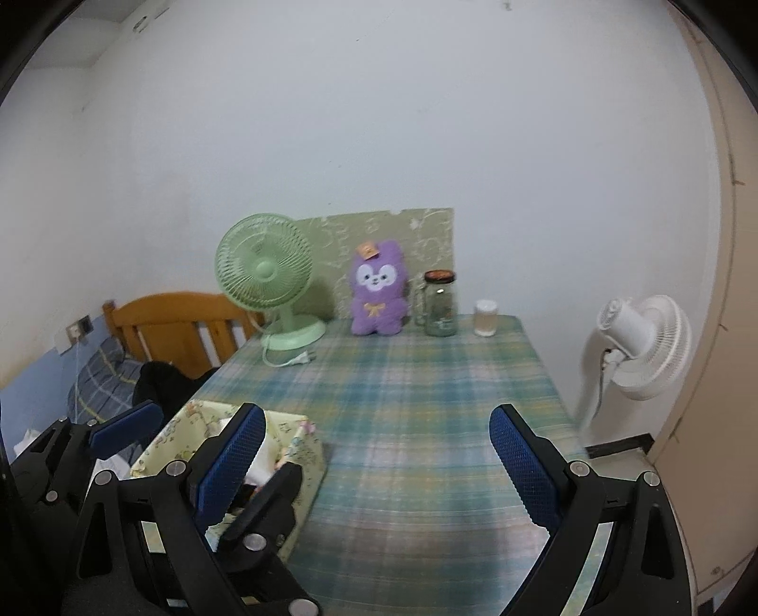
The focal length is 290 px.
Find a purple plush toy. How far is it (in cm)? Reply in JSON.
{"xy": [377, 279], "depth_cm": 66.9}
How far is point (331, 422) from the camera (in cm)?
44.5
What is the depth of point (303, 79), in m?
0.54
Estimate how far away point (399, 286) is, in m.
0.68
